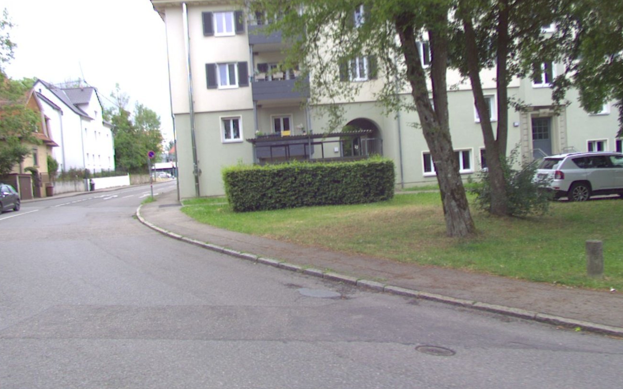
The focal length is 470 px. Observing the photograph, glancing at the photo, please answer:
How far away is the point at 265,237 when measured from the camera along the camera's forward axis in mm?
12329

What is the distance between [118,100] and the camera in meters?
71.9

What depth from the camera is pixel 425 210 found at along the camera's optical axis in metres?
15.6

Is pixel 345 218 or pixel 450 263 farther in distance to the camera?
pixel 345 218

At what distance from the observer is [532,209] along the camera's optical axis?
39.8ft

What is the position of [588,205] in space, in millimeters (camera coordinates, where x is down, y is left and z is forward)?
(316, -8191, 14413)

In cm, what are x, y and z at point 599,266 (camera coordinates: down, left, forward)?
(106, -437, 743)

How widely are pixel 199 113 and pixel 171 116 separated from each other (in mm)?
1642

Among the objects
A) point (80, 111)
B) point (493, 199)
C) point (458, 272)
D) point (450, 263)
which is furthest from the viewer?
point (80, 111)

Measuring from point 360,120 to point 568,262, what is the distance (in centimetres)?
2061

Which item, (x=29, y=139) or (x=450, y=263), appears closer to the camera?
(x=450, y=263)

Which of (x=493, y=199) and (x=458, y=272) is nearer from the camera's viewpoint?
(x=458, y=272)

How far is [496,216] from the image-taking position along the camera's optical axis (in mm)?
12245

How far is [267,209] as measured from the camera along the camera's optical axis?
17.8 metres

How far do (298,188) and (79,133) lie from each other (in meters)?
45.4

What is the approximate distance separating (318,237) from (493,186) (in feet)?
15.4

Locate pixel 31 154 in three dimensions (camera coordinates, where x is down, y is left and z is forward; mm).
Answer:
(-3151, 22791, 37629)

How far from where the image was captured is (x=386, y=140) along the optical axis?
27.4 metres

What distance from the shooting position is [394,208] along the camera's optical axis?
55.1 feet

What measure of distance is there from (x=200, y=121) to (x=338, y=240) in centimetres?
1772

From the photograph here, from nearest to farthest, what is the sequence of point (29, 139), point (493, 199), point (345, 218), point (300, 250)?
point (300, 250) < point (493, 199) < point (345, 218) < point (29, 139)

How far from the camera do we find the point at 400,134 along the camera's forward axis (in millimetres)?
25708

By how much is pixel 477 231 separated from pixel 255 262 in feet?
15.8
